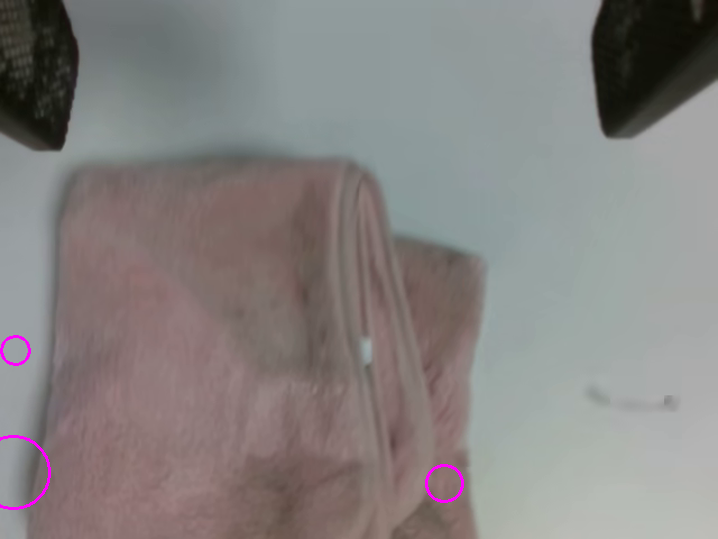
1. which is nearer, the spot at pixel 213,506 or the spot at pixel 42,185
spot at pixel 213,506
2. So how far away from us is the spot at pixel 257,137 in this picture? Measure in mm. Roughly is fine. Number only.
343
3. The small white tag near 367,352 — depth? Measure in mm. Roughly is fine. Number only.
312
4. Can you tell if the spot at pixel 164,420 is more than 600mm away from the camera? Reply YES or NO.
NO
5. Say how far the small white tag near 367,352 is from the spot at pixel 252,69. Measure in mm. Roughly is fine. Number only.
155
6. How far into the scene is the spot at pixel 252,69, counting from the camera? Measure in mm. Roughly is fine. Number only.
349
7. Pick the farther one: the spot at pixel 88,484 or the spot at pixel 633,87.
spot at pixel 88,484
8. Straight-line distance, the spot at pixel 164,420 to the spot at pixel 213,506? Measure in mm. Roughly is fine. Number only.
39
